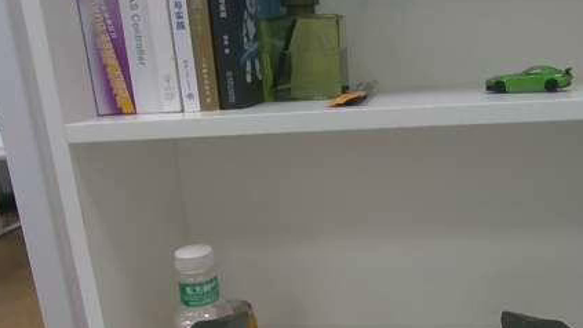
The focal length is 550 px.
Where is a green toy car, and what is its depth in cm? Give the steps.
Location: (528, 79)
Opposite edges: (489, 79), (572, 79)
Apparent size = 572 - 489 = 83 px
Real size ≈ 7.7 cm
Depth = focal length * real size / apparent size = 550 * 7.7 / 83 = 51.0 cm
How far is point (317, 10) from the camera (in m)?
0.687
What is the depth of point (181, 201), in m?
0.771
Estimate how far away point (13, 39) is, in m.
0.733
